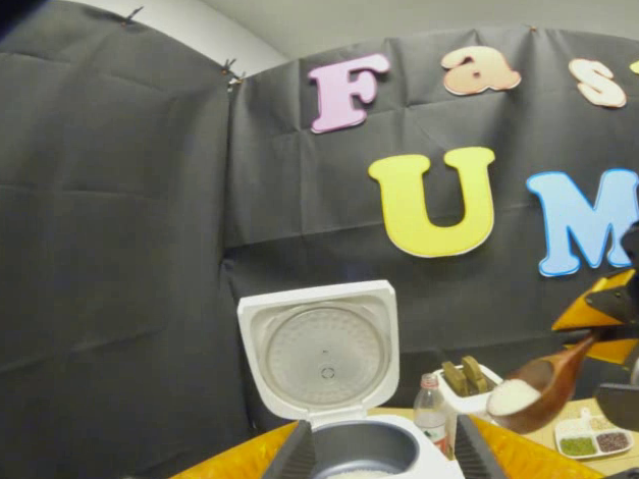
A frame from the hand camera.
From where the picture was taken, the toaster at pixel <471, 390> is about 0.549 metres away.
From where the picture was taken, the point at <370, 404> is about 0.525 metres away.
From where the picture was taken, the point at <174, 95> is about 0.959 metres away.
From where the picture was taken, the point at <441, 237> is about 0.846 metres away.
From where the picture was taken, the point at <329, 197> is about 1.002 metres away.
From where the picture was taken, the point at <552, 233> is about 0.713 metres away.
